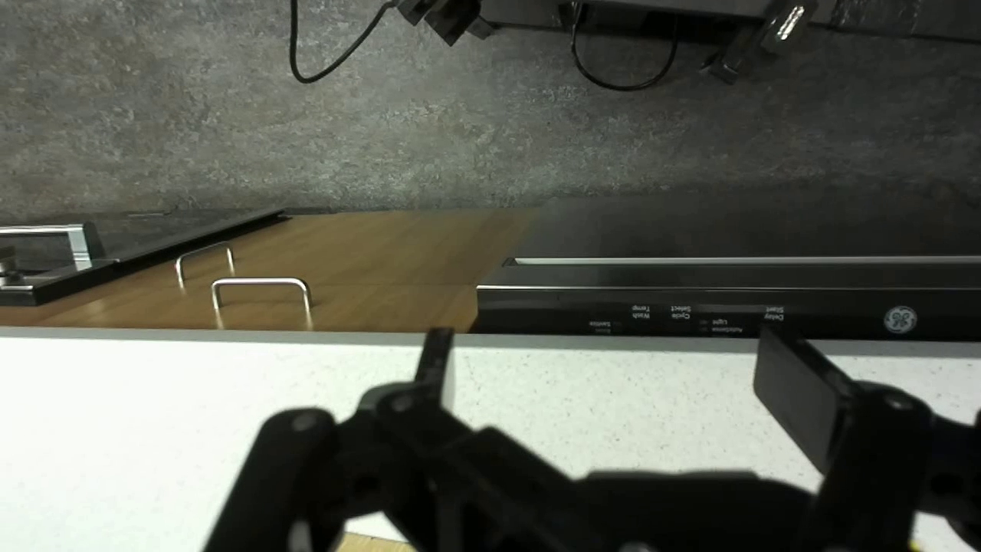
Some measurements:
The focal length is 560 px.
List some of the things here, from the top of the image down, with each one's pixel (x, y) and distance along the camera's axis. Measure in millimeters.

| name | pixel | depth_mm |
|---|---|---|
| black dishwasher | [825, 263] | 499 |
| wooden cabinet | [394, 271] | 707 |

